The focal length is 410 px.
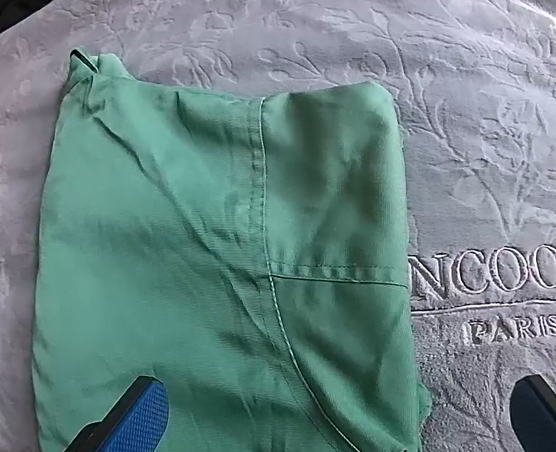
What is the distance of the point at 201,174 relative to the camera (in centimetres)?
25.2

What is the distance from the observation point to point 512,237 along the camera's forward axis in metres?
0.222

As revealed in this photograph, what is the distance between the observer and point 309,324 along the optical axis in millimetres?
205

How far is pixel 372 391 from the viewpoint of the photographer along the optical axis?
0.186m

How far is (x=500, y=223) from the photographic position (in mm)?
227

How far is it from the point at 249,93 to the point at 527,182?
208 mm

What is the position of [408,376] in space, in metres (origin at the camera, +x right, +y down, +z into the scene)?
(0.063, 0.074, 0.184)

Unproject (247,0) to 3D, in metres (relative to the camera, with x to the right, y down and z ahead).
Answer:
(-0.034, -0.204, 0.331)

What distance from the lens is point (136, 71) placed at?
1.112ft

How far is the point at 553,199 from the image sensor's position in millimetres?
223

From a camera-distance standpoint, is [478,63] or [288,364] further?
[478,63]

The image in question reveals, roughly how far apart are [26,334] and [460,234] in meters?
0.339

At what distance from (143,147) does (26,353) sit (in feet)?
0.642

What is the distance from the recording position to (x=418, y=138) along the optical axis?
257mm

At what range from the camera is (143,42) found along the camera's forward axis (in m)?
0.343

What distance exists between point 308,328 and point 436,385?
85 millimetres

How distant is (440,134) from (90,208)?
9.39 inches

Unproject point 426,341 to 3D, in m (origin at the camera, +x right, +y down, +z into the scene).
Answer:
(0.085, 0.067, 0.219)

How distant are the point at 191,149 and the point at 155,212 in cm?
5.0
